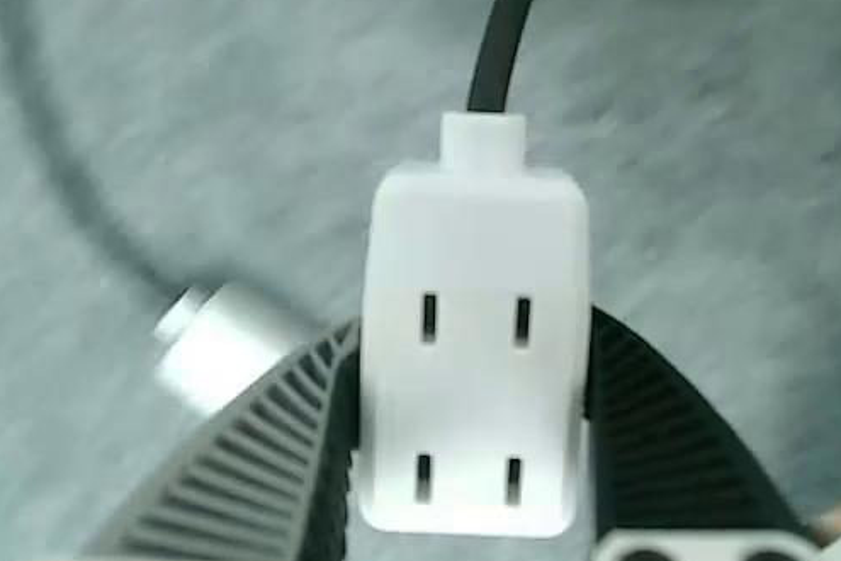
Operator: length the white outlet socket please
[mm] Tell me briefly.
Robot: Best guess, 61 mm.
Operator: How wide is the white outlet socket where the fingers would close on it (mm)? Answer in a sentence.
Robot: I'd put it at 32 mm.
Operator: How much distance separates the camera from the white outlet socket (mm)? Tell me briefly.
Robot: Approximately 108 mm.
